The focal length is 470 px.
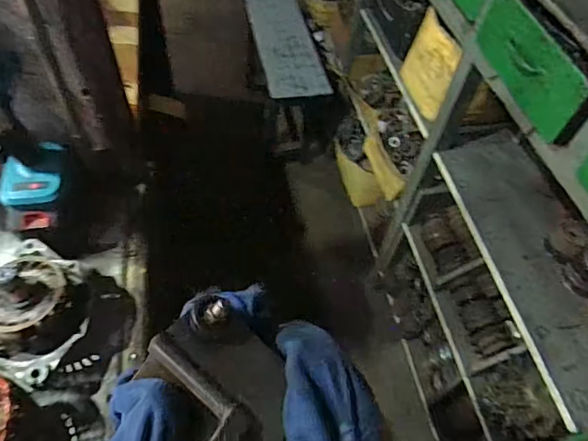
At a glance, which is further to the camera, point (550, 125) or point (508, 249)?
point (508, 249)

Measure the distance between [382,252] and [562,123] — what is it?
2.992 ft

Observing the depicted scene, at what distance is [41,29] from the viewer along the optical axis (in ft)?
1.59

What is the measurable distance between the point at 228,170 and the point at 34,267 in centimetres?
149.5

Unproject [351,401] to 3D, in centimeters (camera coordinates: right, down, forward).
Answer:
(3.1, 9.6, 26.0)

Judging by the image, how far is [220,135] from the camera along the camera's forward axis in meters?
1.99

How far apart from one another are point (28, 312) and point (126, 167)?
0.24 meters

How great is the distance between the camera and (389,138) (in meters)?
1.37

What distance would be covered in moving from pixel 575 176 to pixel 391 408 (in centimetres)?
103.2

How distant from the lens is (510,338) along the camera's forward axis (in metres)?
1.04

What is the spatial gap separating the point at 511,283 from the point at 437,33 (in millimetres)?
573

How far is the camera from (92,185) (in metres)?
0.63

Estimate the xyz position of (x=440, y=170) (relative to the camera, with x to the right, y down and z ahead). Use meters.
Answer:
(0.336, -0.118, 1.068)

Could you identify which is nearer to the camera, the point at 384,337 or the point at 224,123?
the point at 384,337

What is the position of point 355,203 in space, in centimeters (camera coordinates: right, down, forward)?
(22.5, -6.9, 170.3)

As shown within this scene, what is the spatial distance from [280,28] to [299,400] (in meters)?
1.72

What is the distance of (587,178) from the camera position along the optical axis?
0.64 m

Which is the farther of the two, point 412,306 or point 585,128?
point 412,306

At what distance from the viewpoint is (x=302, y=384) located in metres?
0.26

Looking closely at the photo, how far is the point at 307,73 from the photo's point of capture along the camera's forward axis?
61.80 inches

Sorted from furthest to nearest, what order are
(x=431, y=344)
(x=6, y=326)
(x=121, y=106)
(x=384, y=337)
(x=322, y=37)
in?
1. (x=322, y=37)
2. (x=384, y=337)
3. (x=431, y=344)
4. (x=121, y=106)
5. (x=6, y=326)

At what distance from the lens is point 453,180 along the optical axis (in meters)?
1.05

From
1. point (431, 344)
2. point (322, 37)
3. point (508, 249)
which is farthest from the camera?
point (322, 37)
